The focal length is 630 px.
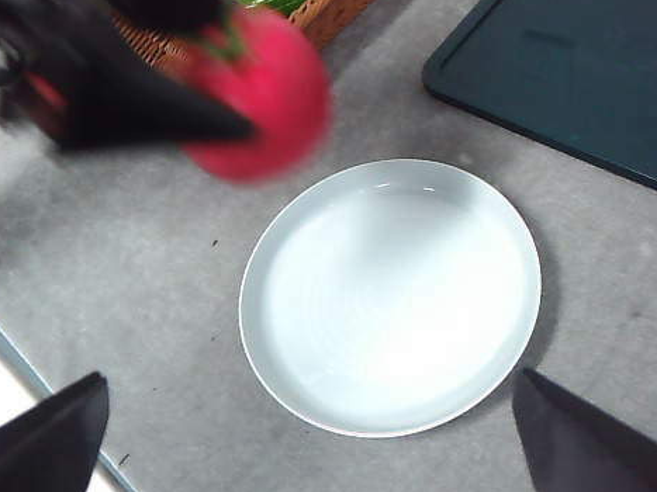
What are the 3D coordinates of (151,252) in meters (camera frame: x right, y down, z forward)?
(-0.136, 0.005, 0.482)

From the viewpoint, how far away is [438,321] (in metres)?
0.380

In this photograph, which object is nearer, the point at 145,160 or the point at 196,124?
the point at 196,124

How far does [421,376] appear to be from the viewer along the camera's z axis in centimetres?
36.7

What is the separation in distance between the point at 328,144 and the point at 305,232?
82 millimetres

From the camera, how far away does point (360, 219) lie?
43.1 centimetres

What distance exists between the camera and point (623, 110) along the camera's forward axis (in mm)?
411

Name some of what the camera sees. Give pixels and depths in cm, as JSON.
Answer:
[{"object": "plate", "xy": [391, 297], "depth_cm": 39.7}, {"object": "tomato", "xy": [258, 93], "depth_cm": 25.7}]

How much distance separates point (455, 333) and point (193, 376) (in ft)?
0.565

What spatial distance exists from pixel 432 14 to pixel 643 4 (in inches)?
5.96

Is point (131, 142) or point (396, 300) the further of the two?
point (396, 300)

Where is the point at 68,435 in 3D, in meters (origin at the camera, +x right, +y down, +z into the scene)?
(-0.043, 0.031, 0.104)

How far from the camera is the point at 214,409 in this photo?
40.0 cm

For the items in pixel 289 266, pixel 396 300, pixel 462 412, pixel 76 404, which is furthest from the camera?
pixel 289 266

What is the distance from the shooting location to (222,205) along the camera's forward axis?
0.483 meters

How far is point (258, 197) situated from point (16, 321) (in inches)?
8.34

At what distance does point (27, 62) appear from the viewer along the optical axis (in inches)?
8.95

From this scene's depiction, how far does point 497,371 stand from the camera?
34.5 centimetres
